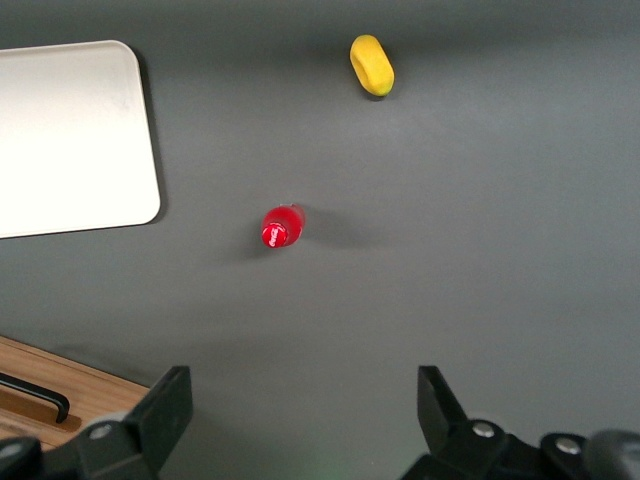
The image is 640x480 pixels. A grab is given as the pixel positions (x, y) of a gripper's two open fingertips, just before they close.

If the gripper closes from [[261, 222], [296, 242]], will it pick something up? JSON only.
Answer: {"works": true}

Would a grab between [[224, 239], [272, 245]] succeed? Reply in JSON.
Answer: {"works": false, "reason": "finger_hits_object"}

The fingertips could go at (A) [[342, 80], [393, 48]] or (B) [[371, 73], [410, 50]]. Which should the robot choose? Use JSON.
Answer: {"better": "A", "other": "finger_hits_object"}

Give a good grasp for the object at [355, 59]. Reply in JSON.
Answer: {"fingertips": [[350, 78], [390, 57]]}

